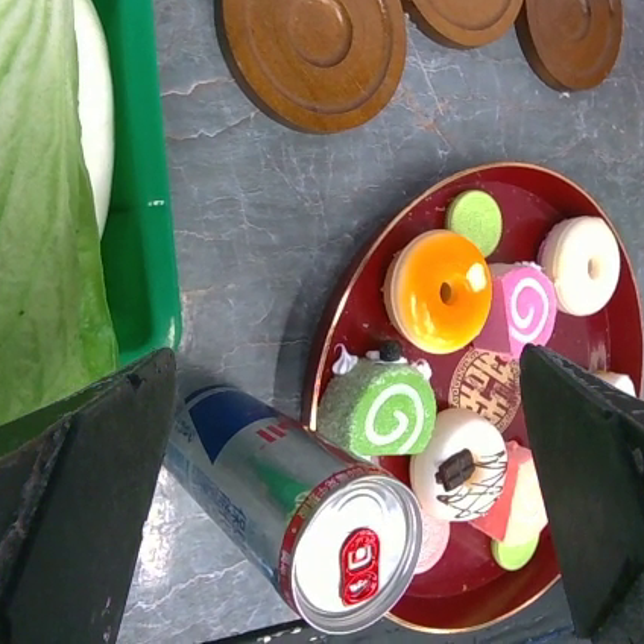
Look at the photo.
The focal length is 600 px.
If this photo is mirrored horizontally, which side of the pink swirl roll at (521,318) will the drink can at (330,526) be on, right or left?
right

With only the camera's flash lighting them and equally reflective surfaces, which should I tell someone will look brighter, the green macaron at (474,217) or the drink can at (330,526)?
the drink can

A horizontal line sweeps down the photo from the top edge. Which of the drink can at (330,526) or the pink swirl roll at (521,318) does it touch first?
the pink swirl roll

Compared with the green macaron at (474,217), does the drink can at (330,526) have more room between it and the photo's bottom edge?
no

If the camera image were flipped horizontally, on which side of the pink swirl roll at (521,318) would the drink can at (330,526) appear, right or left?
right

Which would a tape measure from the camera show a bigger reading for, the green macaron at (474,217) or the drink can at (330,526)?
the green macaron

